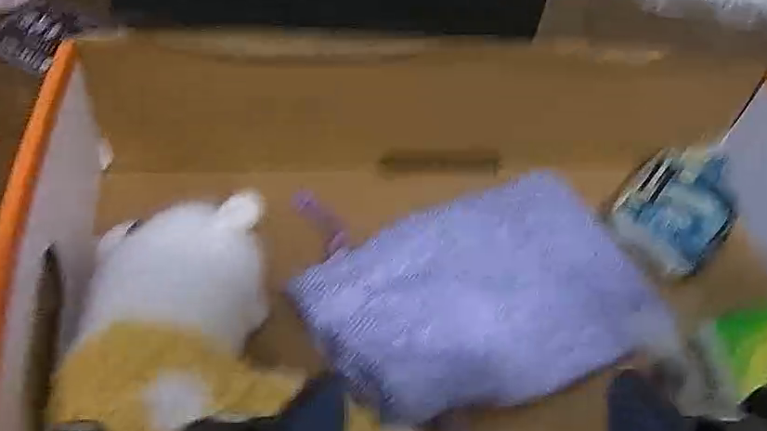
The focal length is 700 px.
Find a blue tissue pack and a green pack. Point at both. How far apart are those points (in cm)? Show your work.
Blue tissue pack: at (675, 208), depth ≈ 32.2 cm
Green pack: at (763, 348), depth ≈ 26.8 cm
Difference in the image plane ≈ 6.3 cm
Depth difference = 32.2 - 26.8 = 5.4 cm
Straight-line distance = sqrt(difference in the image plane^2 + depth difference^2) = sqrt(6.3^2 + 5.4^2) = 8.3 cm
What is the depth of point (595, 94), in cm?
31.2
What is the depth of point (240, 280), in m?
0.210
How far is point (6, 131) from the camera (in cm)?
28.1
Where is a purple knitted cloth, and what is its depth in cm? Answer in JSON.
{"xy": [475, 288], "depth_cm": 26.5}
